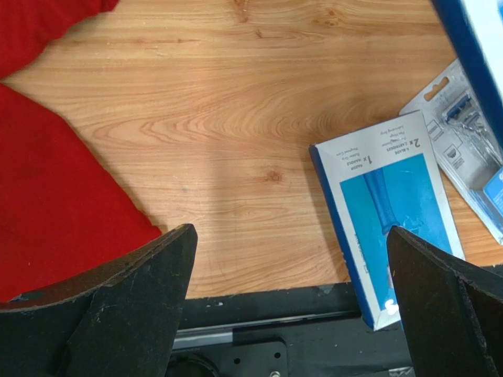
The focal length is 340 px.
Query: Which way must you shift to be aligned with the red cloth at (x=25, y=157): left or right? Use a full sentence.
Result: The red cloth at (x=25, y=157) lies to the gripper's left.
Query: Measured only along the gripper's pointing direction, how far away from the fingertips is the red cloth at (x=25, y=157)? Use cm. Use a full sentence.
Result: The red cloth at (x=25, y=157) lies ahead of the gripper tips, along the gripper axis, by 12.3cm.
